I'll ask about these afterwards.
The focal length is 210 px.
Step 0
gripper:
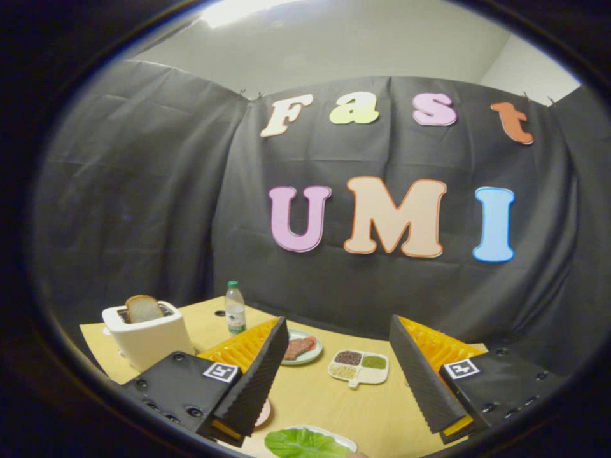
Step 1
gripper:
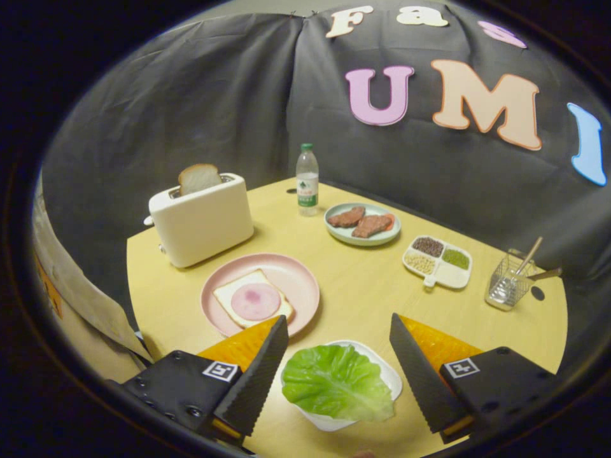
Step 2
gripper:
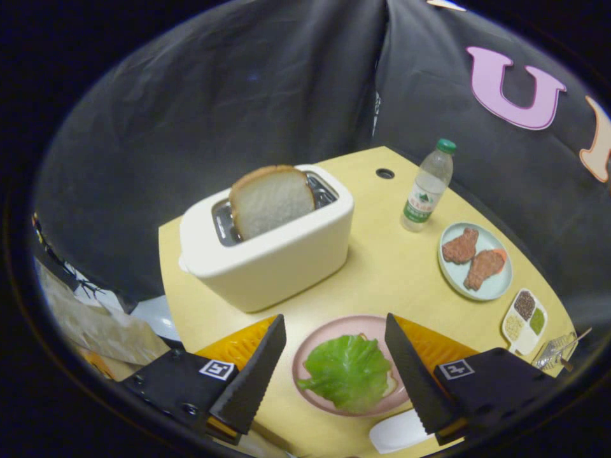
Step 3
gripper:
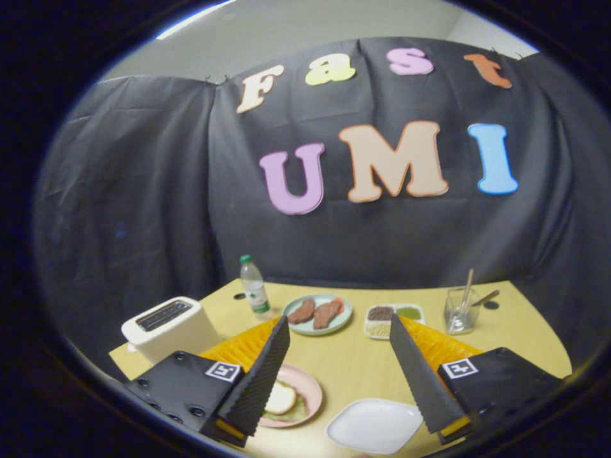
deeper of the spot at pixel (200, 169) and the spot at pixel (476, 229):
The spot at pixel (200, 169).
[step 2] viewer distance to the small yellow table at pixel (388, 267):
36.2 centimeters.
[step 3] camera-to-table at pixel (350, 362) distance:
34.3 centimeters.
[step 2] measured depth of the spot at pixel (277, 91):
47.2 centimeters.
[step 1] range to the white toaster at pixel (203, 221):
39.9 centimeters.
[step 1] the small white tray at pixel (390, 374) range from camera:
19.3 centimeters.
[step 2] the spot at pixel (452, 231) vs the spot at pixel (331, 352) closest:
The spot at pixel (331, 352).
